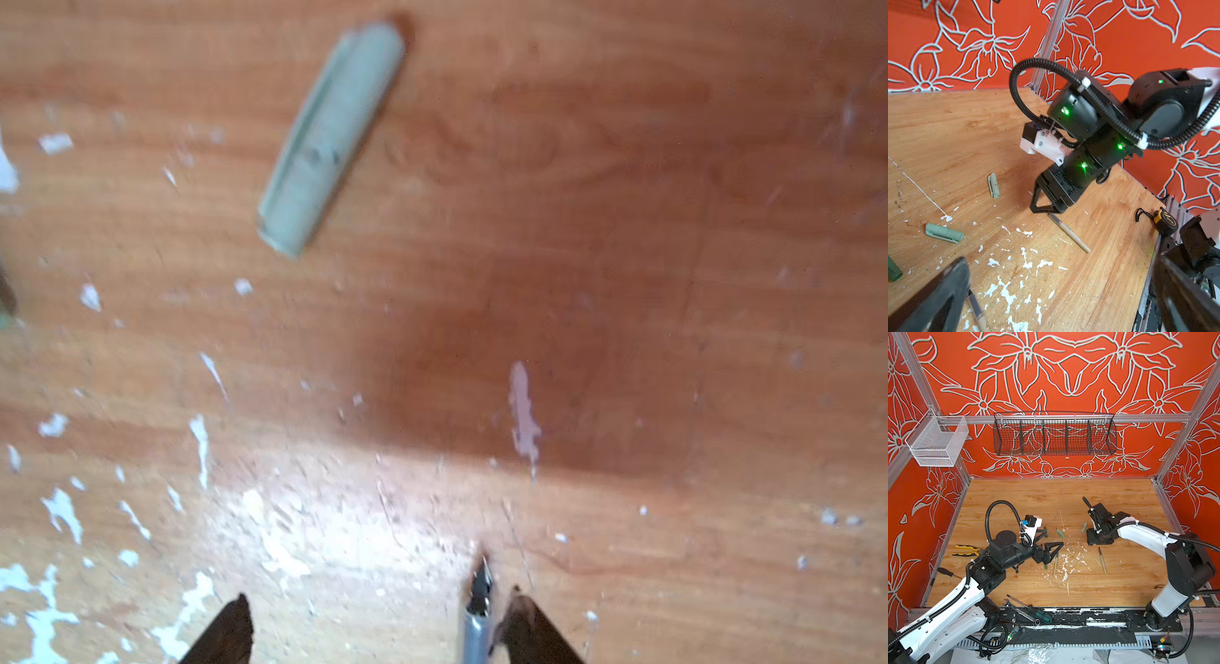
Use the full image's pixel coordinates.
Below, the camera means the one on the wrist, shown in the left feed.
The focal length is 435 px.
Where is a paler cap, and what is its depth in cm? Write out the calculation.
Location: (330, 140)
Edge pixels: (297, 118), (359, 149)
Span in pixels = sqrt((359 - 297)^2 + (149 - 118)^2) = 69 px
Real span ≈ 1.8 cm
Distance from the camera = focal length * real span / span in pixels = 435 * 1.8 / 69 = 11.3 cm
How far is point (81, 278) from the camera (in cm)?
13.7
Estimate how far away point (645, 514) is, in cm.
13.1
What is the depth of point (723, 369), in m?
0.122
